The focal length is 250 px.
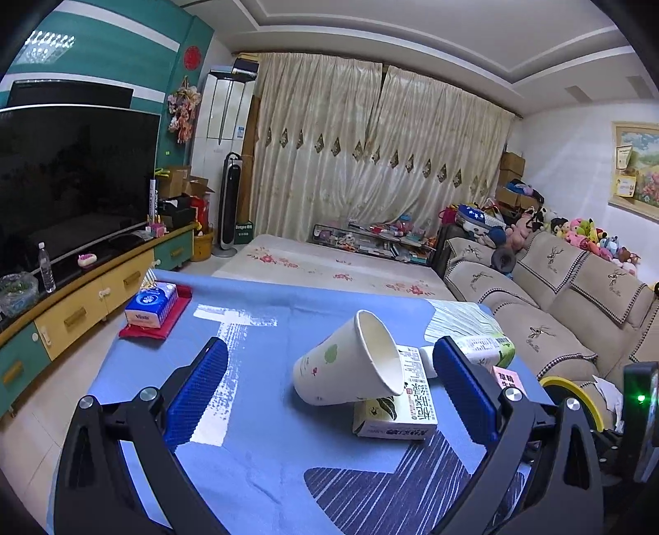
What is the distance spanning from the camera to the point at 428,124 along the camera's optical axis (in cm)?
229.3

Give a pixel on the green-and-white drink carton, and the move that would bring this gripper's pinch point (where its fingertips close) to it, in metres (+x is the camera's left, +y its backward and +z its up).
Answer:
[396, 403], offset (-0.065, -0.078, -0.090)

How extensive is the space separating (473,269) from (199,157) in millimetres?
2599

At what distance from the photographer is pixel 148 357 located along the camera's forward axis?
0.734ft

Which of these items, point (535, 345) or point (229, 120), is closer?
point (535, 345)

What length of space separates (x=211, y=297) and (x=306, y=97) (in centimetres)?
275.0

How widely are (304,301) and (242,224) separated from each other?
8.091ft

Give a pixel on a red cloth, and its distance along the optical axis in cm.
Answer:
(168, 323), 28.0 cm

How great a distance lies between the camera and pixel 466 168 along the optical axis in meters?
2.421

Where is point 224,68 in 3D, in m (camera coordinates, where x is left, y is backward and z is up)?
(1.001, -1.707, 1.976)

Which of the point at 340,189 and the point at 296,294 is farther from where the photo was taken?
the point at 340,189

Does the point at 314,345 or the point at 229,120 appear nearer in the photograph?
the point at 314,345

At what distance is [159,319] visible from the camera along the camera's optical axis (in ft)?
0.854

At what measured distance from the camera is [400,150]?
2.471 meters

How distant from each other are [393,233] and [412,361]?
8.051 feet

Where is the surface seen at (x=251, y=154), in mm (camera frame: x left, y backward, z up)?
(842, -2512, 1294)

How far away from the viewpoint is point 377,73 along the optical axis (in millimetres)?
2108

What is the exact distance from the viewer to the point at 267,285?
39.0cm

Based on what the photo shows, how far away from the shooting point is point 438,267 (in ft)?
7.652
